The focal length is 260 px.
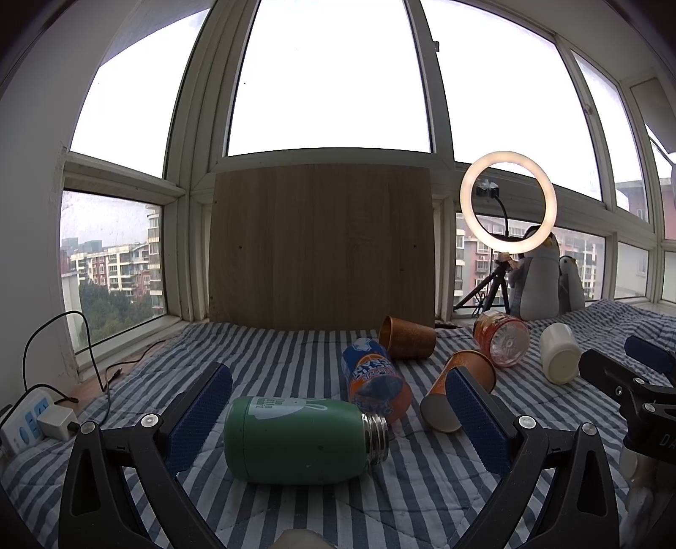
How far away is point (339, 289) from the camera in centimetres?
62.0

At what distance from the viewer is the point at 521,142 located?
634mm

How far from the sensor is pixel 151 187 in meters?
0.481

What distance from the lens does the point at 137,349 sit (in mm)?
434

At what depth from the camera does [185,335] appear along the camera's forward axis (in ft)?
1.683

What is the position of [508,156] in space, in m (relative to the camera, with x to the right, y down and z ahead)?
(0.413, -0.318, 0.470)

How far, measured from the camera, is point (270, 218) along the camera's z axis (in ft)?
2.019

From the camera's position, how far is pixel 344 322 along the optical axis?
0.622 meters

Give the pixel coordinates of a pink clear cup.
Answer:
(501, 339)

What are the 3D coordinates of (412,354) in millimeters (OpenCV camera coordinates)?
(130, 117, 429)

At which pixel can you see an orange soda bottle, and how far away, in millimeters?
(374,386), 263 millimeters

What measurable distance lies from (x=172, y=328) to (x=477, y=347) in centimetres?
75.3

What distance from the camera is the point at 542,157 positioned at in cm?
64.1

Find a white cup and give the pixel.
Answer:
(560, 353)

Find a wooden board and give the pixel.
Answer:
(321, 245)

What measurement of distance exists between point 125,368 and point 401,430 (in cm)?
47.0

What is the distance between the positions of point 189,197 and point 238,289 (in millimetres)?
328

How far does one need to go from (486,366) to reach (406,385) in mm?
105

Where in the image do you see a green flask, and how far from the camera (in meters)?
[295,439], 0.165 meters

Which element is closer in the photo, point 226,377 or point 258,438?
point 226,377

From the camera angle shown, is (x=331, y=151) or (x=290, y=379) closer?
(x=290, y=379)

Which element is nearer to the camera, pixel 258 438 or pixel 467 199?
pixel 258 438
